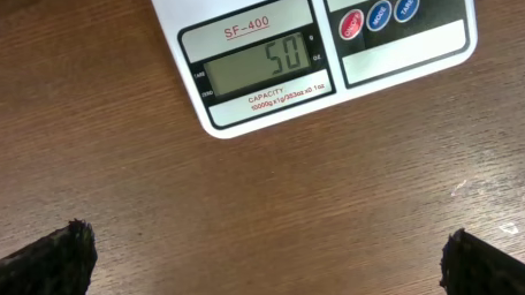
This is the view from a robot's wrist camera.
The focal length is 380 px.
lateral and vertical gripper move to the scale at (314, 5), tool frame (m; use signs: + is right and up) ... 0.020, 0.041
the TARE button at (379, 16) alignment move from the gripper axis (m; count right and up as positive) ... 0.052, 0.035
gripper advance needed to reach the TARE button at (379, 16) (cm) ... 11.9
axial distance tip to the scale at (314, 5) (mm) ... 118
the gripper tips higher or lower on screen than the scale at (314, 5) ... lower
